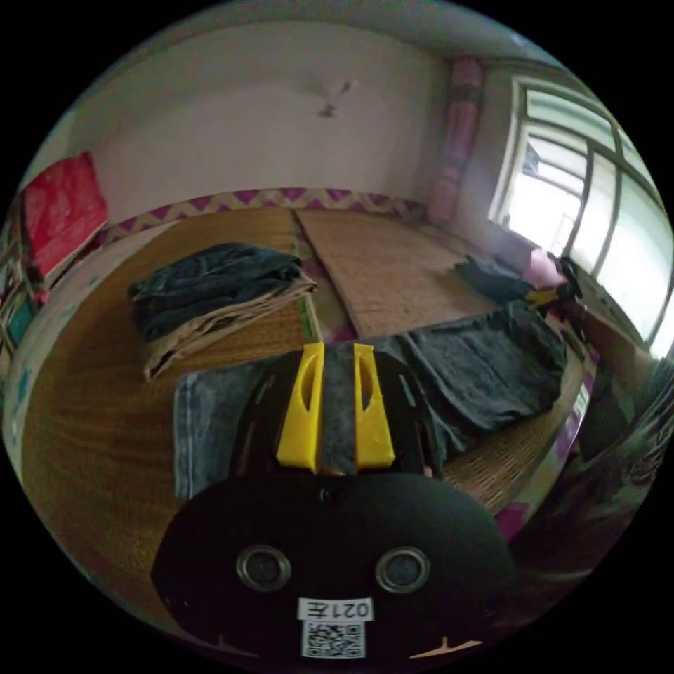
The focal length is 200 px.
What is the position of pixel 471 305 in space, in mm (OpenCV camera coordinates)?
(548, -153, 706)

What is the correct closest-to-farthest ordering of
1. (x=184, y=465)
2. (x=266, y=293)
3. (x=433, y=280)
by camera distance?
(x=184, y=465)
(x=266, y=293)
(x=433, y=280)

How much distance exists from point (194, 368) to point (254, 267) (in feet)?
1.014

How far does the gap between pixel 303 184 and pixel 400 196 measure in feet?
3.631

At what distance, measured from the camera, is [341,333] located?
0.513 metres

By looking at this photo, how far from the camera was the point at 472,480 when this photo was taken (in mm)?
254

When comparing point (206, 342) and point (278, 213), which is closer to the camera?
point (206, 342)

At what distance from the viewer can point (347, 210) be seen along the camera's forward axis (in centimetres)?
179.8

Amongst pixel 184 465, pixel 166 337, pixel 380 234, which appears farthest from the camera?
pixel 380 234

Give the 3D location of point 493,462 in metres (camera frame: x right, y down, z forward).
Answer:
(0.302, 0.232, 0.274)

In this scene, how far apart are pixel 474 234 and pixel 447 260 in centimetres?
115.2

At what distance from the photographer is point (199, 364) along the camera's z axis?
362mm

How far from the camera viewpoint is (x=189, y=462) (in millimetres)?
223

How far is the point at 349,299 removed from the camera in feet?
1.979

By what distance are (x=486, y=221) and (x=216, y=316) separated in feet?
7.925

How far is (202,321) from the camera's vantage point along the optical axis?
1.275ft

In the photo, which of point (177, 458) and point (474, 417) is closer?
point (177, 458)

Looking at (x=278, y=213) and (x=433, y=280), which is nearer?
(x=433, y=280)

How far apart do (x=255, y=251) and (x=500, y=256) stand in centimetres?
213.7

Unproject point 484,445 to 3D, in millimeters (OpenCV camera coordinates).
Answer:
(288, 203, 300)

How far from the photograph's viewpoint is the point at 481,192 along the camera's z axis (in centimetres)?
136.5

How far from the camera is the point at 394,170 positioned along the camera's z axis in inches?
63.98

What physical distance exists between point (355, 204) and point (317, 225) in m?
1.002
